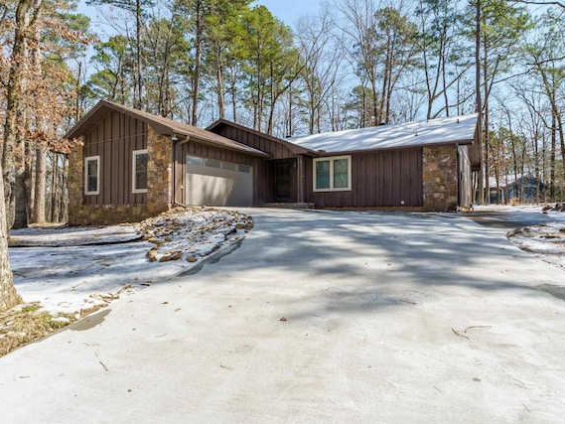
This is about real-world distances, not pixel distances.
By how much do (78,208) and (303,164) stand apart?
7480 millimetres

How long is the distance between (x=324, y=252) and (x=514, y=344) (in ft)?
7.37

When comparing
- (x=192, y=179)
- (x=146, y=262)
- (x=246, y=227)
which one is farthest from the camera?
(x=192, y=179)

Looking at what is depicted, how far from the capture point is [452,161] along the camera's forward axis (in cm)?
1012

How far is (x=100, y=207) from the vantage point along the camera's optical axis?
411 inches

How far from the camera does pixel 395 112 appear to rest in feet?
75.6

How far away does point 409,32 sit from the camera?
1970cm

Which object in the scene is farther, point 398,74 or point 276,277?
point 398,74

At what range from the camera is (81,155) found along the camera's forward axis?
1093 centimetres

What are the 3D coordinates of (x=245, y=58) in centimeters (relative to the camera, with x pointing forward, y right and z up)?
(1872, -199, 831)

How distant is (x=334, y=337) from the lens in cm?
191

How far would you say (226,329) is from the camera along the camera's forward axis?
2066mm

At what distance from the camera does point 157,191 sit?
30.3 ft

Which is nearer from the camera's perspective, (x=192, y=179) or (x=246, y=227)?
(x=246, y=227)

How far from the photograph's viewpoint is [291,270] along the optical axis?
129 inches

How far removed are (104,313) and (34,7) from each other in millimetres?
8480

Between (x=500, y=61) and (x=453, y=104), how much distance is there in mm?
3245

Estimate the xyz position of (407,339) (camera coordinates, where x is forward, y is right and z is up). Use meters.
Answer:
(1.87, 0.67, -0.68)

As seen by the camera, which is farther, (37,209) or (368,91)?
(368,91)

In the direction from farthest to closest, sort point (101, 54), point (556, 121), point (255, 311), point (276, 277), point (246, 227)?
point (556, 121) → point (101, 54) → point (246, 227) → point (276, 277) → point (255, 311)

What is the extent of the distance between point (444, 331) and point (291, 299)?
1.02 metres

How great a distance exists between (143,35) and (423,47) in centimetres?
1542

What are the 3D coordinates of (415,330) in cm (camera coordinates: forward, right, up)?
(197, 75, -66)
